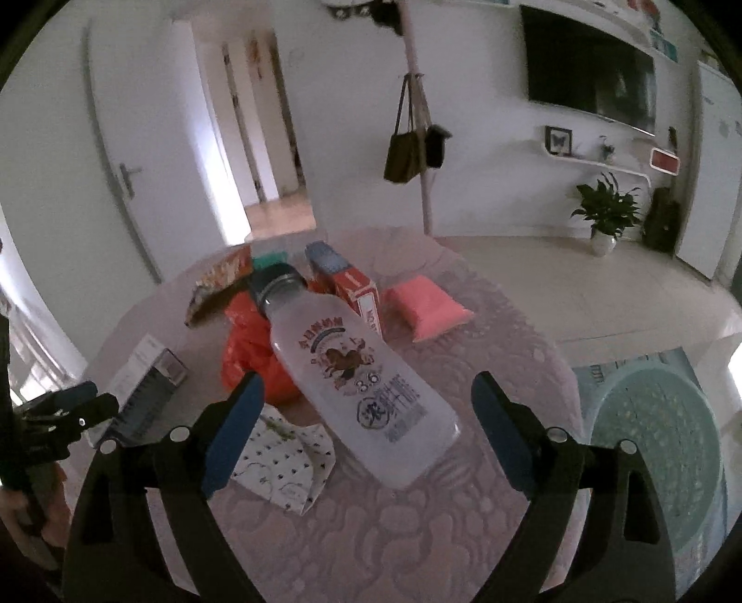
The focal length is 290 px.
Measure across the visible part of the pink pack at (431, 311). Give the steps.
Actual span ≈ 5.4 cm
Opposite edges: (407, 280), (447, 331)
Span in the image = √((447 - 407)² + (331 - 280)²) = 65 px
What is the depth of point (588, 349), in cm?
95.1
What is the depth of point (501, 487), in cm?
12.9
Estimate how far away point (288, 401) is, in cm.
19.9
